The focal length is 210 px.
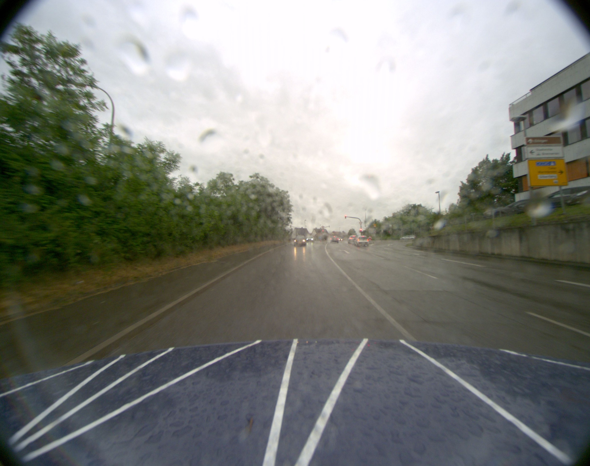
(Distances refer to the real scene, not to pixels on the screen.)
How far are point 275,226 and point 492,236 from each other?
28.7 meters

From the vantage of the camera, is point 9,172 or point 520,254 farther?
point 520,254

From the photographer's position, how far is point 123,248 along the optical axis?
7.03m

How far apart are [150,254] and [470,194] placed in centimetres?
3620

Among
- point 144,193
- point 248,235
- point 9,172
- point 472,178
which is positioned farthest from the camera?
point 472,178

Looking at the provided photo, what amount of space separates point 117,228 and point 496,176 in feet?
123

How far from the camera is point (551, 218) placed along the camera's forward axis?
36.7 feet

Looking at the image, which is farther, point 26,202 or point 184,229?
point 184,229

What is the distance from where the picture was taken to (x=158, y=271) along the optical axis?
7.90 meters

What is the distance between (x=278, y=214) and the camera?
43387mm

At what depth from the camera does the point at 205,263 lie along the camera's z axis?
11.1 m

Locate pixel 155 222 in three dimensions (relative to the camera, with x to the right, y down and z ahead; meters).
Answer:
(-5.91, -0.55, 8.68)

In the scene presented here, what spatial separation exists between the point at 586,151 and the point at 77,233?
32.5 metres

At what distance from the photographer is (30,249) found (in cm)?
432

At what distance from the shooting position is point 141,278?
22.4ft

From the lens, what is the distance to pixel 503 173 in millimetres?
25941

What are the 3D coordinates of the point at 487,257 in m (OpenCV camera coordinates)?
(12.03, 1.42, 13.04)

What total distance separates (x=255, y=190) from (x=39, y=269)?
25270 mm

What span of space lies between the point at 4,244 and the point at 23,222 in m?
0.81

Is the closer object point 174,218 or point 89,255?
point 89,255

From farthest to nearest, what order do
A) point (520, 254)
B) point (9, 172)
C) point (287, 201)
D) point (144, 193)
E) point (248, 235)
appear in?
point (287, 201)
point (248, 235)
point (520, 254)
point (144, 193)
point (9, 172)

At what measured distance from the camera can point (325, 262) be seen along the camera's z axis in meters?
12.1

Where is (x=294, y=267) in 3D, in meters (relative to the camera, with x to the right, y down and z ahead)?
(-0.10, 1.60, 10.32)
